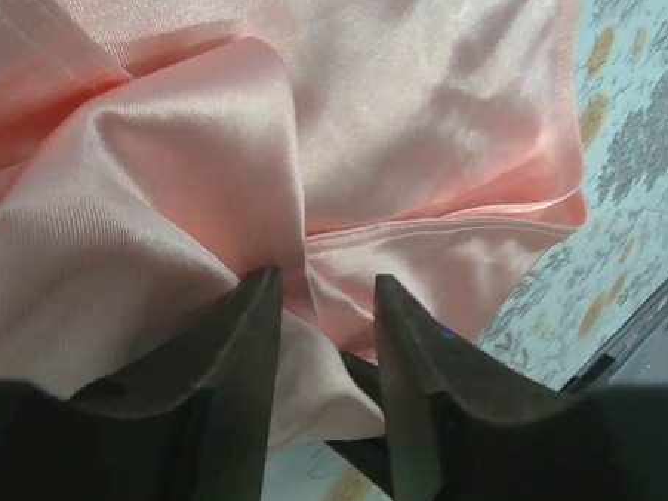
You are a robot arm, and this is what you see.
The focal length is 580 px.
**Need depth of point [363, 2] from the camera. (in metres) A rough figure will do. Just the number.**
0.15

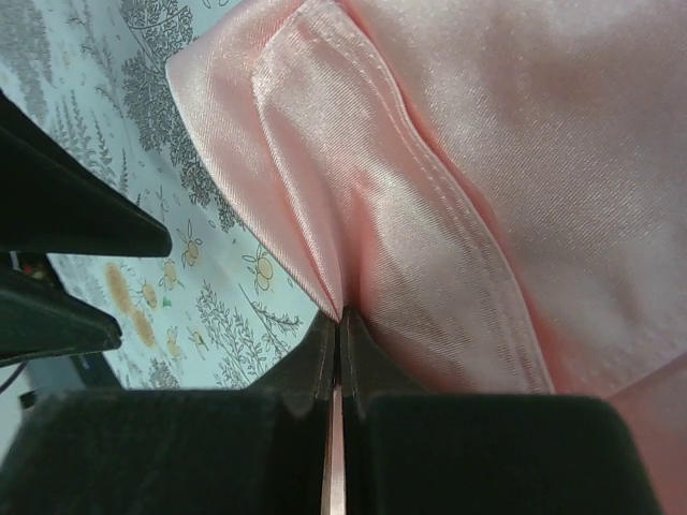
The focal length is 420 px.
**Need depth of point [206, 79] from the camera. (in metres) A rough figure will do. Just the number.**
0.12

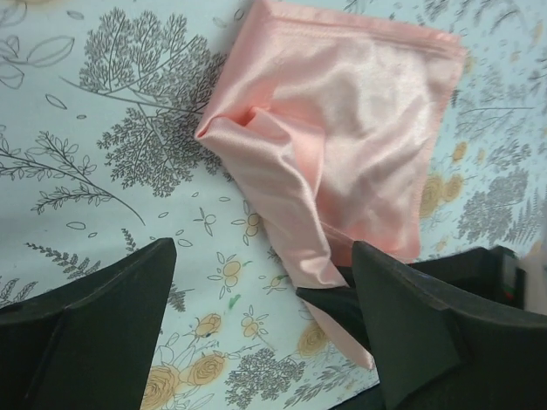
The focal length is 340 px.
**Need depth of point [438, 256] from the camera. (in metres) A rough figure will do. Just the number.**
0.39

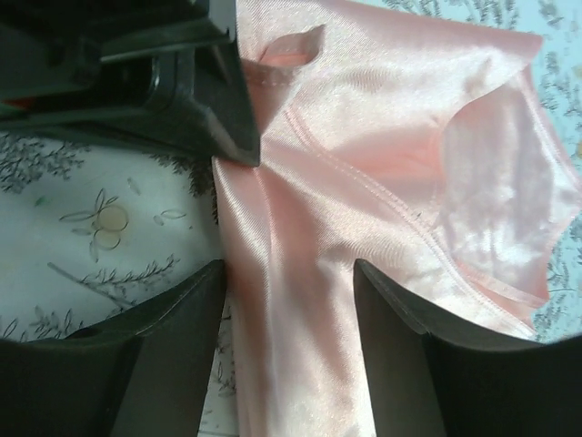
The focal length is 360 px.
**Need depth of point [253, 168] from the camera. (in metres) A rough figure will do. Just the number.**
0.15

